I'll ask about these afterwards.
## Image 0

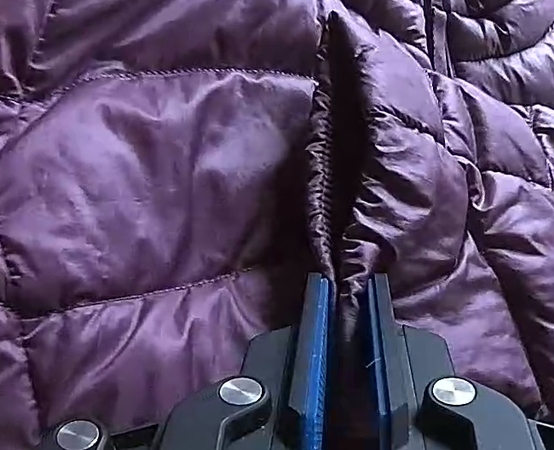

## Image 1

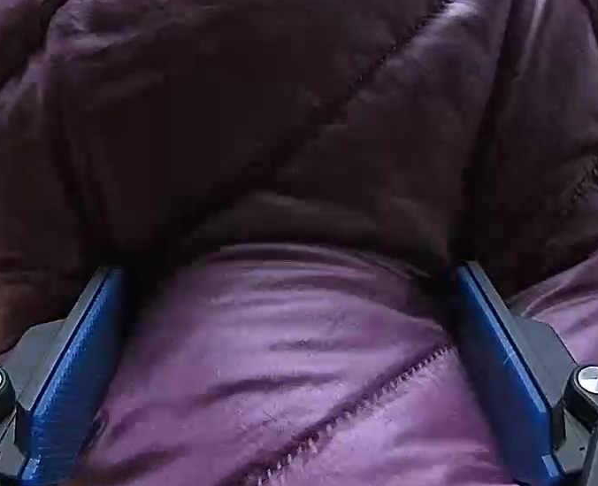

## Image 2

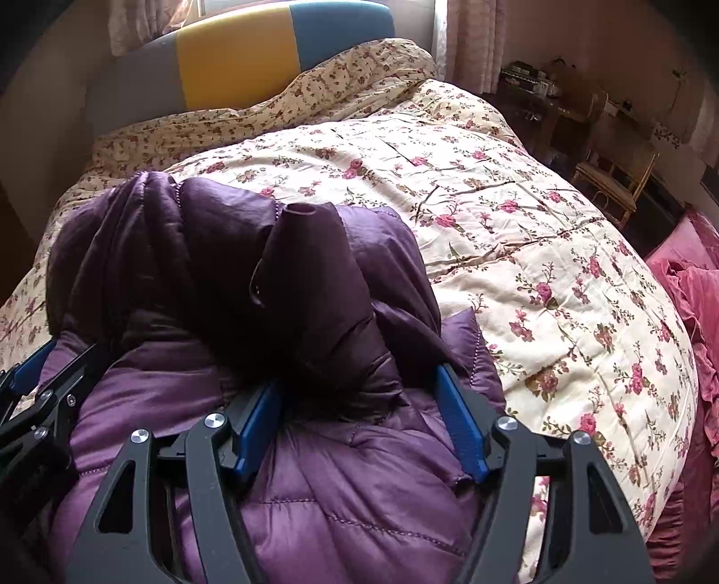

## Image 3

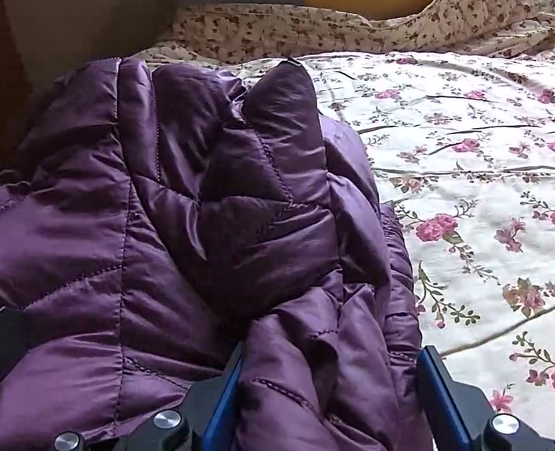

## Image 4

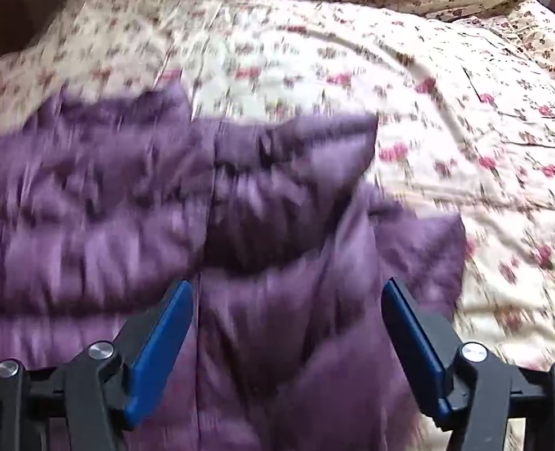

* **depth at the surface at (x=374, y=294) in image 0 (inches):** 4
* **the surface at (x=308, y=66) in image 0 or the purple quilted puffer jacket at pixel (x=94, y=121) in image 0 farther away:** surface at (x=308, y=66) in image 0
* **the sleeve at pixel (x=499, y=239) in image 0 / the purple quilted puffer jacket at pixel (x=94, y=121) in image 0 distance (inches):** 5
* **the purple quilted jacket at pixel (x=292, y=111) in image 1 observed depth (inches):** 4
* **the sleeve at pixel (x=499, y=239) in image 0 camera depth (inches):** 6
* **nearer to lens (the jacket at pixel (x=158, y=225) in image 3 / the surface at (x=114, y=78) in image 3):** jacket at pixel (x=158, y=225) in image 3
